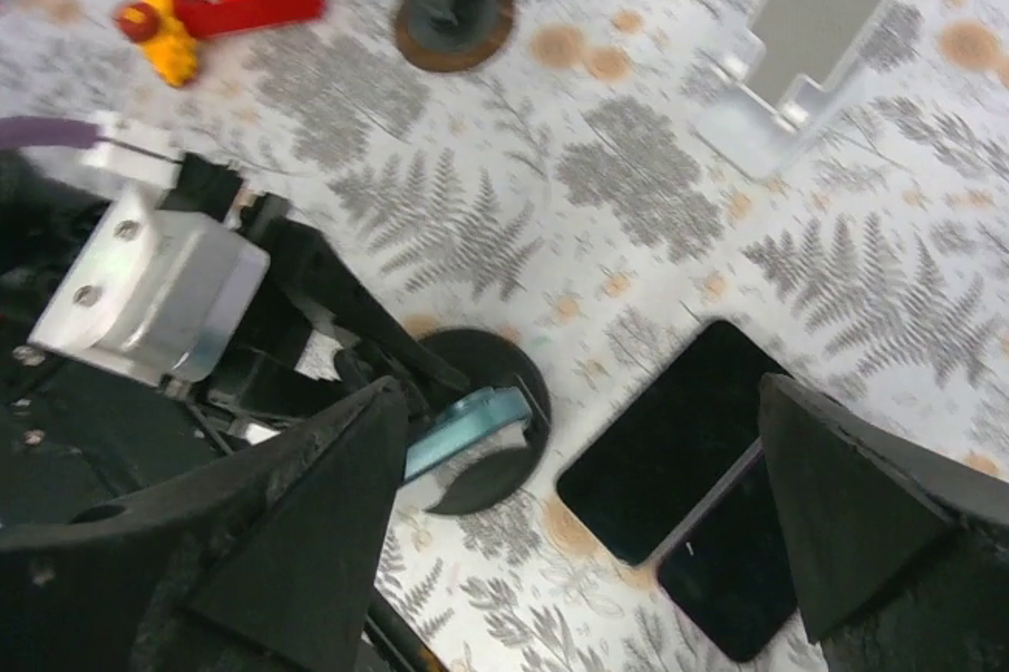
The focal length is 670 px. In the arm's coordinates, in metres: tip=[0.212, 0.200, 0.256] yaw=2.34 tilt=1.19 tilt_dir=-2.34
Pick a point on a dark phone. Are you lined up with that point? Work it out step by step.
Dark phone: at (635, 482)
Where the gripper would land if lowered vertically: (621, 472)
Error right in the picture ≈ 0.008 m
Error up in the picture ≈ -0.006 m
Picture right, in the arm's axes = (cos(yaw), sin(yaw)) = (cos(2.34), sin(2.34)) = (-0.696, 0.718)
Picture up, in the arm's axes = (-sin(yaw), cos(yaw)) = (-0.718, -0.696)
Move = error right × picture right + error up × picture up = 0.008 × (-0.696, 0.718) + (-0.006) × (-0.718, -0.696) = (-0.001, 0.010) m
Goal = tip + move = (0.212, 0.200) + (-0.001, 0.010) = (0.211, 0.210) m
Length of the move = √((-0.001)² + 0.010²) = 0.010 m
Lined up (within 0.02 m)? 0.010 < 0.02, so yes
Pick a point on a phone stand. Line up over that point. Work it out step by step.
Phone stand: at (790, 68)
Where the gripper would land if lowered vertically: (621, 472)
Error right in the picture ≈ 0.105 m
Error up in the picture ≈ 0.224 m
Picture right, in the arm's axes = (cos(yaw), sin(yaw)) = (cos(2.34), sin(2.34)) = (-0.696, 0.718)
Picture up, in the arm's axes = (-sin(yaw), cos(yaw)) = (-0.718, -0.696)
Move = error right × picture right + error up × picture up = 0.105 × (-0.696, 0.718) + 0.224 × (-0.718, -0.696) = (-0.234, -0.081) m
Goal = tip + move = (0.212, 0.200) + (-0.234, -0.081) = (-0.022, 0.119) m
Length of the move = √((-0.234)² + (-0.081)²) = 0.248 m
Lined up already (within 0.02 m)? 0.248 ≥ 0.02, so no
